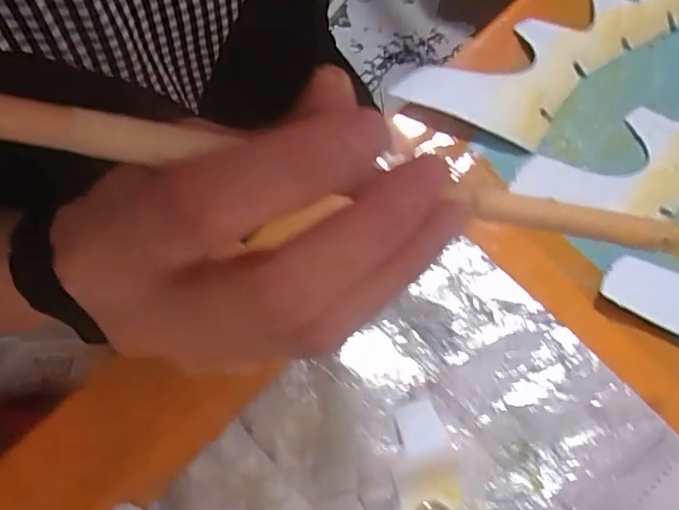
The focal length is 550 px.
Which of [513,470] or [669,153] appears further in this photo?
[669,153]

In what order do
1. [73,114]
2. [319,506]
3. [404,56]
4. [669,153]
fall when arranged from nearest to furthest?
[73,114], [319,506], [669,153], [404,56]

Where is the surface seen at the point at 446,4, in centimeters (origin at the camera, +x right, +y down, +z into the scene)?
(16.9, -39.1, 89.7)

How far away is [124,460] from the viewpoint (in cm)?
28.2

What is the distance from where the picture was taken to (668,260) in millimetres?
319

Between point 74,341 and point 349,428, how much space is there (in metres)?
0.79

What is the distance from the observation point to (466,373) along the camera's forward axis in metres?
0.30

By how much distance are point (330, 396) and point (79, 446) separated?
0.13m

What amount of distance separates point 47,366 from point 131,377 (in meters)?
0.73

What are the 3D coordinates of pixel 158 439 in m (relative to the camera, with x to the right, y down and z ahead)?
(-0.094, 0.096, 0.284)

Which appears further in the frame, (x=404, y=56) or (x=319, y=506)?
(x=404, y=56)

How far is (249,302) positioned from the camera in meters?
0.13

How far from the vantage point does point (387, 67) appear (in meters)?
0.87

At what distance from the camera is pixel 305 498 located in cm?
28.1

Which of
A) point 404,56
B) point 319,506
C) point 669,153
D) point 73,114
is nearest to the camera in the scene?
point 73,114

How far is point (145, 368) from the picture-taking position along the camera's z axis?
292 mm

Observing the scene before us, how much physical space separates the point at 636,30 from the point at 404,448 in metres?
0.28

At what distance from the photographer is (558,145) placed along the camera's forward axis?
0.33m

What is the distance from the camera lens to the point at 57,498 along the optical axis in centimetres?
28.0

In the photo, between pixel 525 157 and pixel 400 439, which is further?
pixel 525 157

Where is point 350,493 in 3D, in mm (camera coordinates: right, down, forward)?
(6, 125, 280)

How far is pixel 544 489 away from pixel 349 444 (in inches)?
4.12

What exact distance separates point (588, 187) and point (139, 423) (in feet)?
0.94
